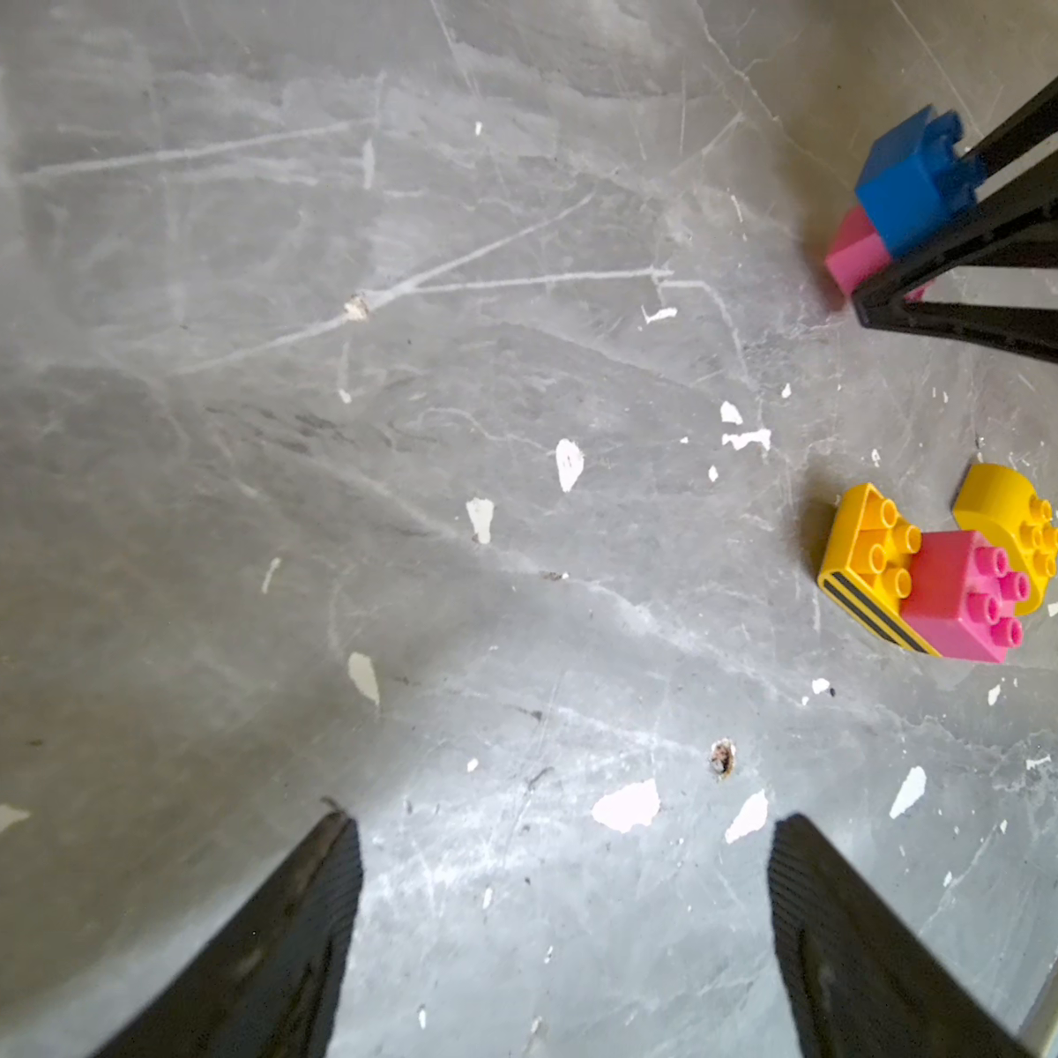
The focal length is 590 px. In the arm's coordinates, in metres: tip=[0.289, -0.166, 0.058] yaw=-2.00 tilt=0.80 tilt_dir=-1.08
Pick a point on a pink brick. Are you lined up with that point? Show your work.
Pink brick: at (852, 258)
Spot straight below the gripper: (444, 774)
Offset right in the picture ~ 0.132 m
Offset up in the picture ~ 0.145 m
Picture right, in the arm's axes = (cos(yaw), sin(yaw)) = (cos(-2.00), sin(-2.00)) = (-0.416, -0.909)
Picture up, in the arm's axes = (-sin(yaw), cos(yaw)) = (0.909, -0.416)
Move = offset right * picture right + offset up * picture up = 0.132 * (-0.416, -0.909) + 0.145 * (0.909, -0.416) = (0.077, -0.180) m
Goal = tip + move = (0.289, -0.166) + (0.077, -0.180) = (0.366, -0.346) m
Distance to move = sqrt(0.077**2 + (-0.180)**2) = 0.196 m
Lined up (within 0.02 m)? 0.196 >= 0.02, so no
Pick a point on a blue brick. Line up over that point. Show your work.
Blue brick: at (913, 179)
Spot straight below the gripper: (444, 774)
Offset right in the picture ~ 0.122 m
Offset up in the picture ~ 0.152 m
Picture right, in the arm's axes = (cos(yaw), sin(yaw)) = (cos(-2.00), sin(-2.00)) = (-0.416, -0.909)
Picture up, in the arm's axes = (-sin(yaw), cos(yaw)) = (0.909, -0.416)
Move = offset right * picture right + offset up * picture up = 0.122 * (-0.416, -0.909) + 0.152 * (0.909, -0.416) = (0.087, -0.174) m
Goal = tip + move = (0.289, -0.166) + (0.087, -0.174) = (0.376, -0.340) m
Distance to move = sqrt(0.087**2 + (-0.174)**2) = 0.195 m
Lined up already (within 0.02 m)? 0.195 >= 0.02, so no
